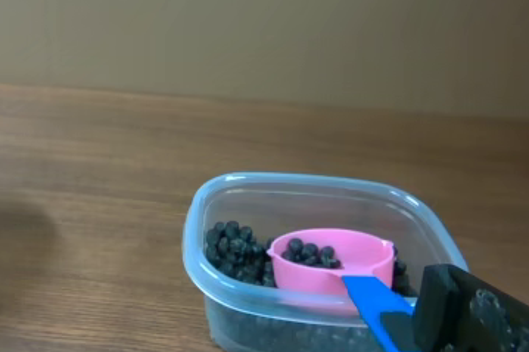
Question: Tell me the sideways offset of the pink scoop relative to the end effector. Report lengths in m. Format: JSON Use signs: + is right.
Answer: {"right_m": 0.108}

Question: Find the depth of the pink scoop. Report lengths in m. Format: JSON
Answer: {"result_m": 0.318}

